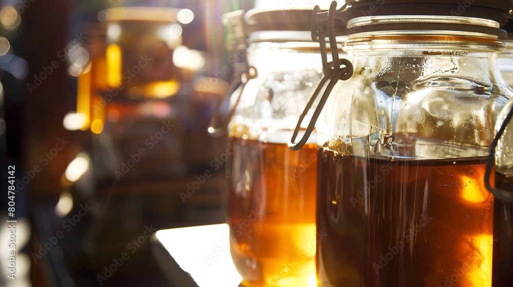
(1) Not the pixel distance, the real one: how far is the out-of-focus jar lid at (140, 14) from pixel (153, 13)? (in inches)
Solution: Just about 0.7 inches.
(2) Not the pixel distance, the real one: how far is the glass jar rim at (420, 20) from the metal wire clasp at (238, 74)? (in inches)
Solution: Just about 5.5 inches.
(3) Not the pixel distance, the real one: how far is pixel (388, 171) from pixel (458, 241)? (in inches)
Solution: Just about 2.1 inches.
